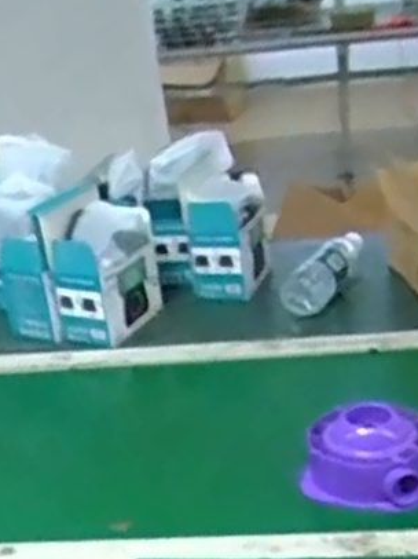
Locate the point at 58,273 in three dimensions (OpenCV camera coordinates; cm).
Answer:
(-21.7, -0.8, 136.3)

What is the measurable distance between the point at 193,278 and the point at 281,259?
0.166 metres

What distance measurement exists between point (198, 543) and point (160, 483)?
0.684 meters

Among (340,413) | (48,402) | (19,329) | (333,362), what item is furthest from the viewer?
(48,402)

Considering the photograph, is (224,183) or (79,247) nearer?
(79,247)

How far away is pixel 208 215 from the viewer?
145.5 centimetres

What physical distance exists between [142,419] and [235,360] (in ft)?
0.829

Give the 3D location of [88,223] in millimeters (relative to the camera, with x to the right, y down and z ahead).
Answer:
(-172, -79, 1357)

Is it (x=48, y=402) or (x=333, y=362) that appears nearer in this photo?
(x=333, y=362)

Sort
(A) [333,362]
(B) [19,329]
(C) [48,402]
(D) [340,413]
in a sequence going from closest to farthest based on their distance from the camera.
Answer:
(D) [340,413]
(A) [333,362]
(B) [19,329]
(C) [48,402]

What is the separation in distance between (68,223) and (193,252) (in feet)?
0.742

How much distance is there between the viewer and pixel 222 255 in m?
1.472

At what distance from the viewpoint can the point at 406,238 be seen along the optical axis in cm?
150.4

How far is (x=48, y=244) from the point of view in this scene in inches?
53.15

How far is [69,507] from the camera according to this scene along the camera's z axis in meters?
1.645

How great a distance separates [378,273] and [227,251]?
261mm

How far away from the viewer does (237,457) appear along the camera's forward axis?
149.0 centimetres

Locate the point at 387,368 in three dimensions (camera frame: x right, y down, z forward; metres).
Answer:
(0.242, 0.120, 1.259)

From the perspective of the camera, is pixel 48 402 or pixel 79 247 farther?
pixel 48 402

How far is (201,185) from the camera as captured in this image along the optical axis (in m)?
1.488

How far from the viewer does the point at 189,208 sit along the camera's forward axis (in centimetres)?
146.0

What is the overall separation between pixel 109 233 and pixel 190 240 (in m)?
0.191

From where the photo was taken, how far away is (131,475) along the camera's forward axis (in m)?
1.596
